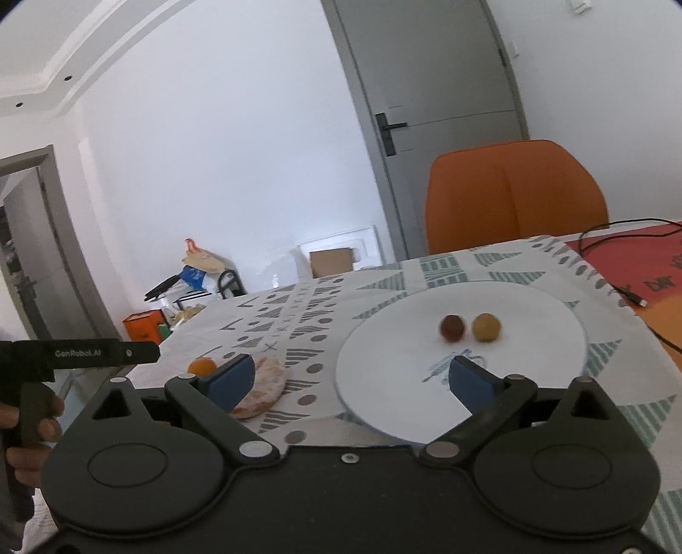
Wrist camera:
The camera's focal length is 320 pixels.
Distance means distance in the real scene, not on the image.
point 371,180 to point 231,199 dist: 0.84 m
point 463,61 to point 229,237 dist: 1.70 m
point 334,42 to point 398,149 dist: 0.70 m
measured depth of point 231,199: 1.78 m
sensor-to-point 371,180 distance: 1.62 m
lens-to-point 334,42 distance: 1.34 m
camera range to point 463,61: 1.29 m
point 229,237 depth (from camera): 1.88 m
